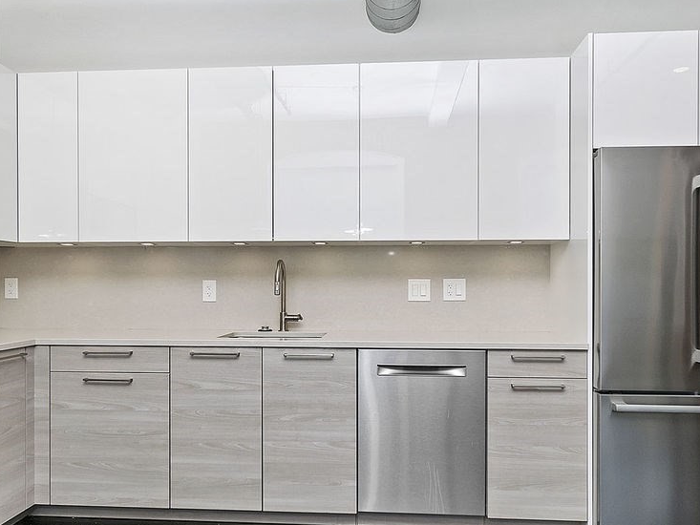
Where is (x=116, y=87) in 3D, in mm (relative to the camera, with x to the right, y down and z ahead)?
(-1188, -889, 3342)

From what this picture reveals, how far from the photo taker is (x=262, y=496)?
116 inches

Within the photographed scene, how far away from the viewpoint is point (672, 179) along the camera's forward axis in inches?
108

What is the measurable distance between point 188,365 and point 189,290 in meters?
0.76

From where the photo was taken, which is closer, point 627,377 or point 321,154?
point 627,377

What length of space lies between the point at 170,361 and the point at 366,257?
1.21 m

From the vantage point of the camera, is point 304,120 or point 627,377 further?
point 304,120

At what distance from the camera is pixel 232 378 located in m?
2.98

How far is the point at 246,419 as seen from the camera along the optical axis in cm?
297

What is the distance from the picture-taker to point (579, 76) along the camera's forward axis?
3.06 metres

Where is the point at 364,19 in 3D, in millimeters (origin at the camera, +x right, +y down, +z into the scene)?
(81, -1363, 3722)

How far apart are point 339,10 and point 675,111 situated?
187 centimetres

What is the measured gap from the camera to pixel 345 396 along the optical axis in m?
2.95

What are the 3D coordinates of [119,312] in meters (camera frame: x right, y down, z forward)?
(-1.32, 0.29, 3.69)

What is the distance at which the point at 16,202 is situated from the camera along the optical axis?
335 cm

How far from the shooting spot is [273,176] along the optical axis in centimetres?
326

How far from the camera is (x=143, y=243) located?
3388mm

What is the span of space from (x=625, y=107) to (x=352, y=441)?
6.36 ft

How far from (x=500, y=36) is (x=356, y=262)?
1.49 m

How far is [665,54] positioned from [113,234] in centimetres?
274
